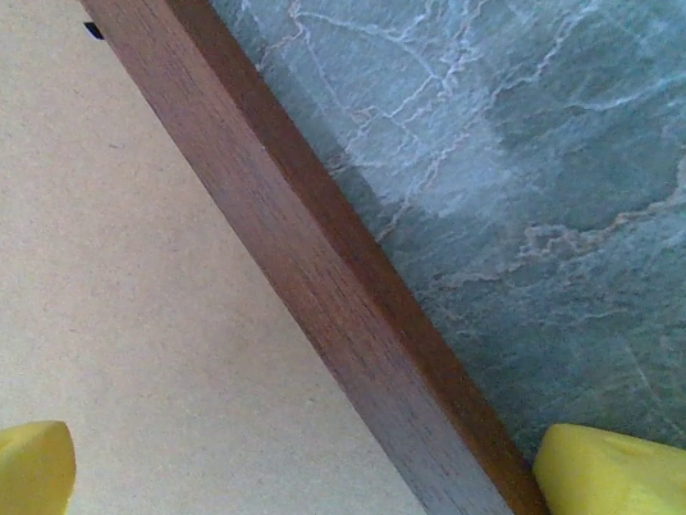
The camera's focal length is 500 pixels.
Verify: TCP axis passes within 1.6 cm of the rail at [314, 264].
No.
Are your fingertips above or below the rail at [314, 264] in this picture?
Below.
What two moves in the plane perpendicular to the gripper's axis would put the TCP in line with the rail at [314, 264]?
0.1 cm to the right, 3.4 cm up.
